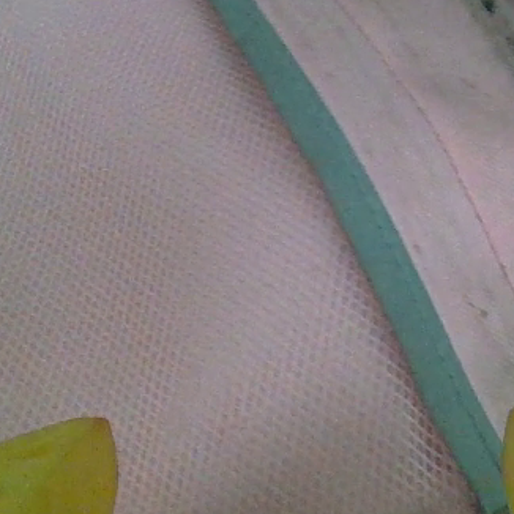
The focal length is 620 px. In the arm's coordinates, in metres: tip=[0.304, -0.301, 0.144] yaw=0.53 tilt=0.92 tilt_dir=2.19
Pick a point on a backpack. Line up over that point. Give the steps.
Backpack: at (245, 148)
Going straight down, the gripper lands at: (323, 458)
Gap right in the image ≈ -0.015 m
Gap up in the image ≈ 0.066 m
Image right, in the arm's axes = (cos(yaw), sin(yaw)) = (cos(0.53), sin(0.53)) = (0.863, 0.506)
Image up, in the arm's axes = (-sin(yaw), cos(yaw)) = (-0.506, 0.863)
Move = gap right × image right + gap up × image up = -0.015 × (0.863, 0.506) + 0.066 × (-0.506, 0.863) = (-0.046, 0.049) m
New position = tip + move = (0.304, -0.301) + (-0.046, 0.049) = (0.258, -0.252) m
Distance to move = √((-0.046)² + 0.049²) = 0.067 m
Already lined up (within 0.02 m)? 0.067 ≥ 0.02, so no
